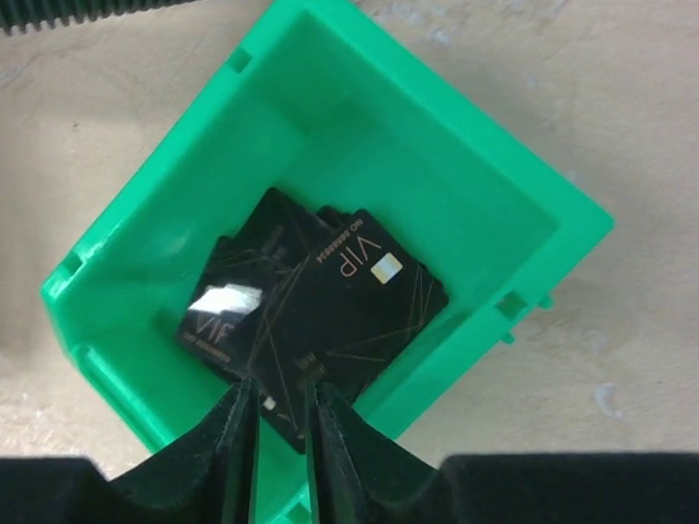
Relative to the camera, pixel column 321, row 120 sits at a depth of 24 cm.
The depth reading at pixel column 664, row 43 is 23 cm.
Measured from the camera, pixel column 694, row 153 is 23 cm away.
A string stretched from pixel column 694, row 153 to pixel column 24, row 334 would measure 32 cm.
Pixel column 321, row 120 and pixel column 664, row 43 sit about 14 cm from each other.
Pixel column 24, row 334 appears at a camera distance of 27 cm.
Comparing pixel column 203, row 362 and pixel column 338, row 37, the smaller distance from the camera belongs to pixel column 338, row 37.
